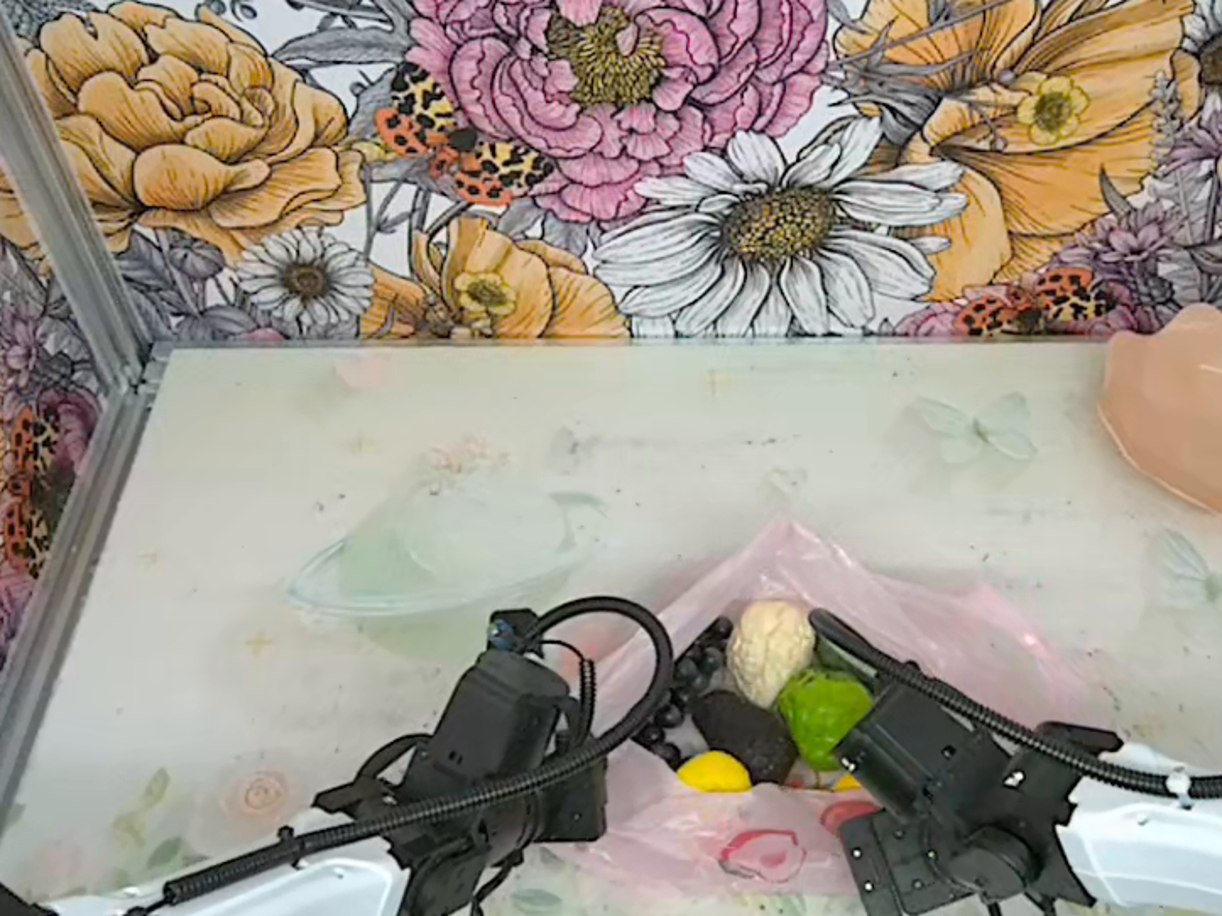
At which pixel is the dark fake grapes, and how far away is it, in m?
(676, 692), 0.957 m
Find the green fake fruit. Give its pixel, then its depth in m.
(815, 705), 0.916 m
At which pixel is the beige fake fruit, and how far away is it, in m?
(761, 649), 0.959 m
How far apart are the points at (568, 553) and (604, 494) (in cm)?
6.9
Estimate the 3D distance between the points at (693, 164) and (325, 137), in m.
0.316
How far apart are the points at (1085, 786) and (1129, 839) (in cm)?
3.9
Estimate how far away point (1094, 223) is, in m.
1.181
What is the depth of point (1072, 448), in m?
1.165
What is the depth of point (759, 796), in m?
0.878
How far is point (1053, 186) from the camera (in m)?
1.136
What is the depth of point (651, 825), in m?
0.858
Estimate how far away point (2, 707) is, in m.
1.046
